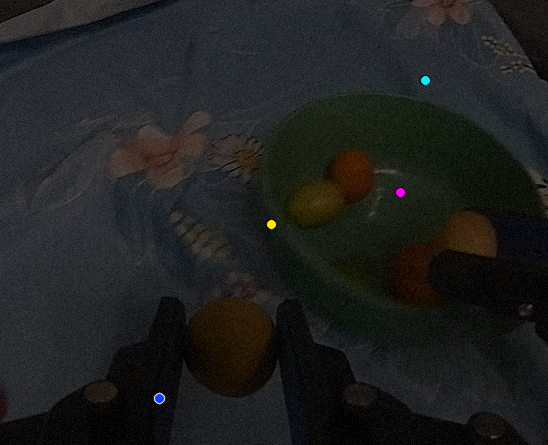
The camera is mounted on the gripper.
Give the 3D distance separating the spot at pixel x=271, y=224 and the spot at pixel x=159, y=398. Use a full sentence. Between the spot at pixel x=271, y=224 and the spot at pixel x=159, y=398, the distance is 17.4 centimetres.
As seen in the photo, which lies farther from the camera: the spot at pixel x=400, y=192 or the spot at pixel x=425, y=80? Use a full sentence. Between the spot at pixel x=400, y=192 and the spot at pixel x=425, y=80, the more distant from the lens is the spot at pixel x=425, y=80.
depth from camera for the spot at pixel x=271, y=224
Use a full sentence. Looking through the camera, the spot at pixel x=271, y=224 is about 24.8 centimetres away.
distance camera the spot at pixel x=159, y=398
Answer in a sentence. The distance from the camera to the spot at pixel x=159, y=398 comes out to 7.9 centimetres.
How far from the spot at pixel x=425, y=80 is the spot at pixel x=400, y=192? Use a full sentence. A string stretched from the spot at pixel x=400, y=192 to the spot at pixel x=425, y=80 would measure 24.0 centimetres.
